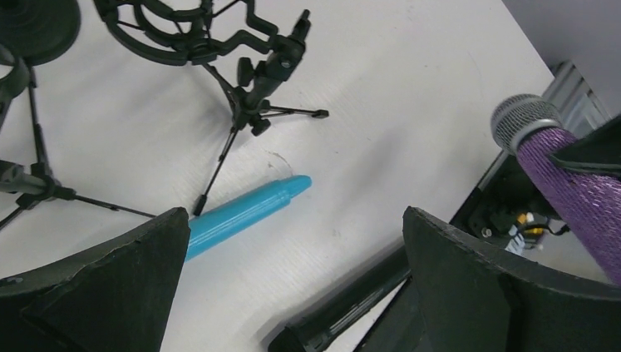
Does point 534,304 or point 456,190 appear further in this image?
point 456,190

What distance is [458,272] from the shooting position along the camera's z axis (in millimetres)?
100

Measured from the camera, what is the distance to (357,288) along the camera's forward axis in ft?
1.40

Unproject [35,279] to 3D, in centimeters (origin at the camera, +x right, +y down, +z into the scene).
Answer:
(-5.8, 2.2, 7.4)

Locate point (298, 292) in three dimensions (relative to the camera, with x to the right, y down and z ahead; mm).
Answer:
(-14, 136, 423)

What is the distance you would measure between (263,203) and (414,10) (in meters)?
0.38

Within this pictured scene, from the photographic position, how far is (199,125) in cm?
39.9

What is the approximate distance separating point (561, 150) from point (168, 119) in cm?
35.8

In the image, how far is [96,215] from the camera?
351 mm

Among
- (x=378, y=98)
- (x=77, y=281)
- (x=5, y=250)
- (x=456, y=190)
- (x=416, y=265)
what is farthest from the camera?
(x=456, y=190)

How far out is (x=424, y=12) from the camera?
0.54 meters

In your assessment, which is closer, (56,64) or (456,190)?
(56,64)

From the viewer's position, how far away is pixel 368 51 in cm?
49.7

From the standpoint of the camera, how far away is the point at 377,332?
0.46 meters

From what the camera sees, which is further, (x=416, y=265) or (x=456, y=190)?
(x=456, y=190)

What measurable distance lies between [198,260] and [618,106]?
782mm

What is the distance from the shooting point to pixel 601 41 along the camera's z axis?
612 mm

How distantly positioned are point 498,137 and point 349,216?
0.676 feet

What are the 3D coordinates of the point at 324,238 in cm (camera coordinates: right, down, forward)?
(1.7, 7.6, 44.3)

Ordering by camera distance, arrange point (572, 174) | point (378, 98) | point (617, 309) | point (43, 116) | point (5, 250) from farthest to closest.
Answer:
point (378, 98) > point (43, 116) > point (5, 250) > point (572, 174) > point (617, 309)

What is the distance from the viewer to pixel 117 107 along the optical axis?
369 mm

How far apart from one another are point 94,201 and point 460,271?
0.34m

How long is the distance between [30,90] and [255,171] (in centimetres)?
23.6
